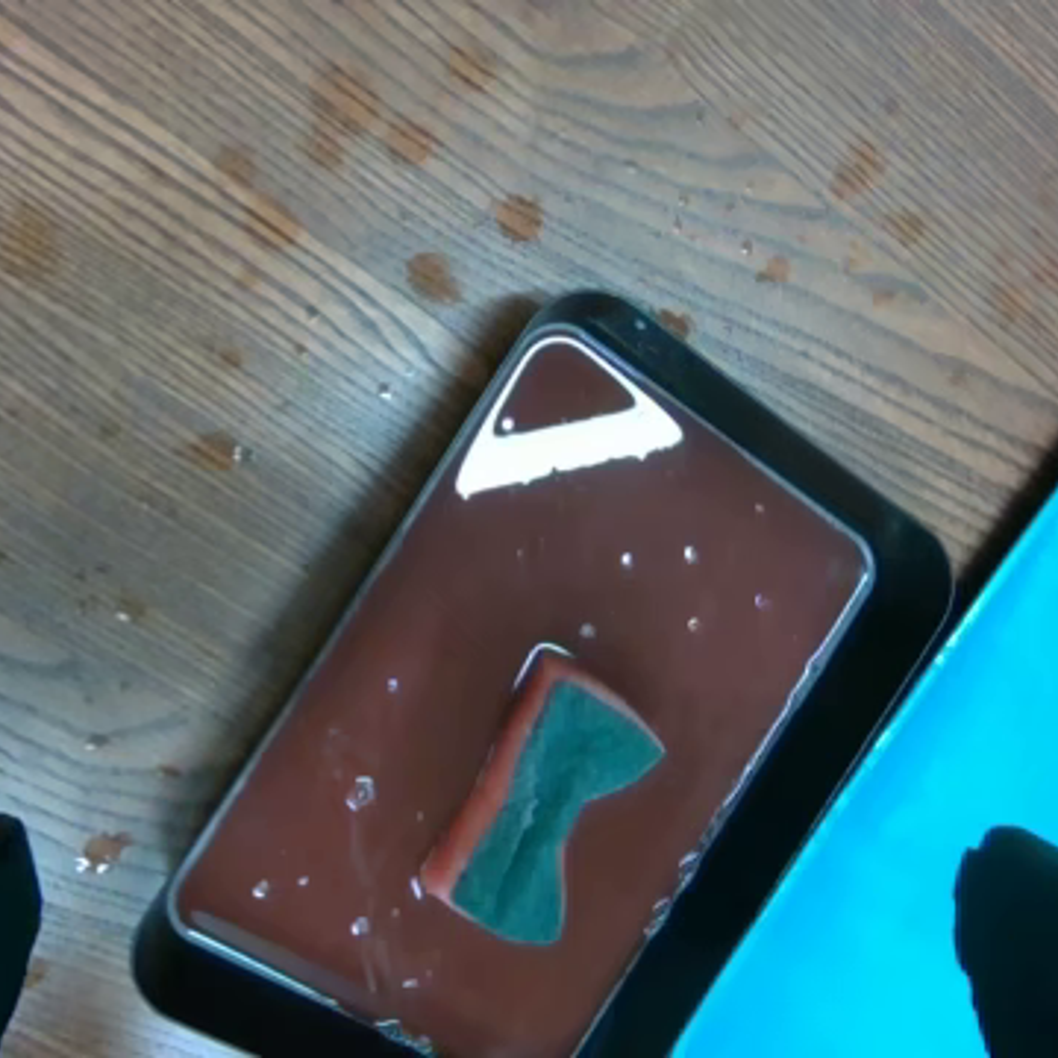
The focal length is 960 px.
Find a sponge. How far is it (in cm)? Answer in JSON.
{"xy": [577, 747], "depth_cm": 34.7}
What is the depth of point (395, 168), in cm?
32.3
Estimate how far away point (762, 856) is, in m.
0.368
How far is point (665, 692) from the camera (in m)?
0.364
